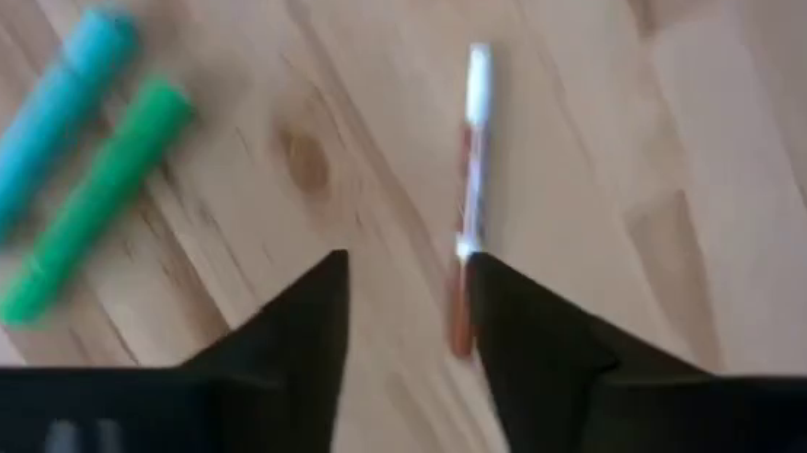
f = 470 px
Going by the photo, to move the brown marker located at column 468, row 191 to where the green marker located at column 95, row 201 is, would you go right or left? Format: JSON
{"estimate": "left"}
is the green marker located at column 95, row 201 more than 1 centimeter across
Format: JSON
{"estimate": true}
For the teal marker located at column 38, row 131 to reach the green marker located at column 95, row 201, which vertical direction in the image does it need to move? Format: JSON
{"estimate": "down"}
